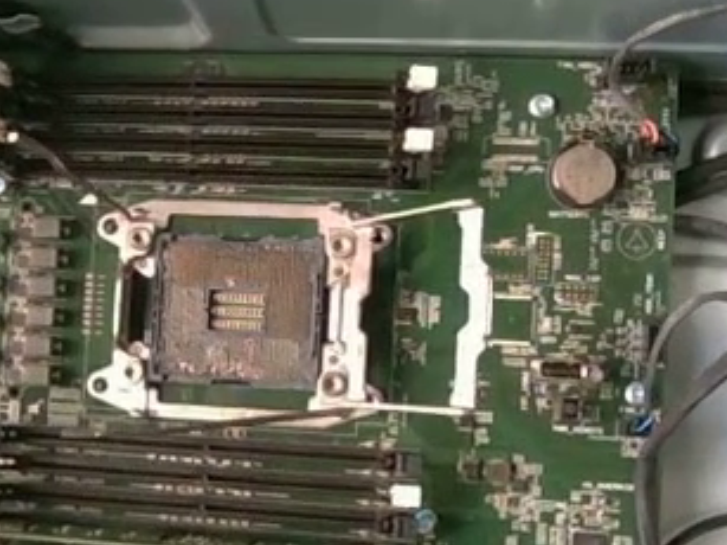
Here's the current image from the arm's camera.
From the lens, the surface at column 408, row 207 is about 12.6 inches away.
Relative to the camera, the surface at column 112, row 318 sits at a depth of 12.7 inches.
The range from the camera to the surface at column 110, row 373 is 12.5 inches.
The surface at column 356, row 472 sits 12.1 inches from the camera.
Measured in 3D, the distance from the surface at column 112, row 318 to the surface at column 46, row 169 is 2.3 inches.
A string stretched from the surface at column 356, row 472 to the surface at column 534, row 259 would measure 3.6 inches.
